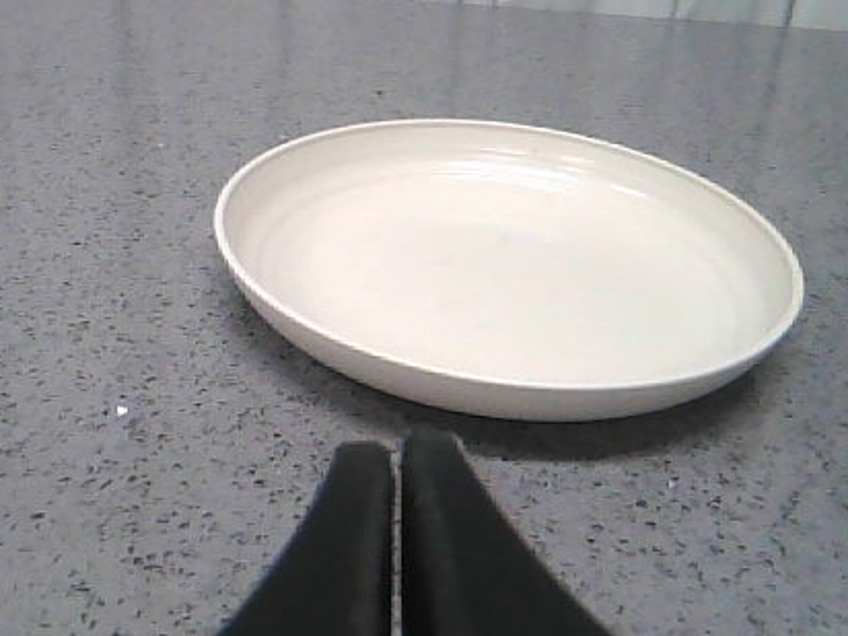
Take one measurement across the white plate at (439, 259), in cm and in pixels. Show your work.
Real size ≈ 18.3 cm
Opposite edges: (212, 221), (796, 319)
Apparent size = √((796 - 212)² + (319 - 221)²) = 592 px
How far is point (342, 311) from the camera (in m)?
0.33
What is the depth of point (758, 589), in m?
0.24
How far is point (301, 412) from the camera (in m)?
0.29
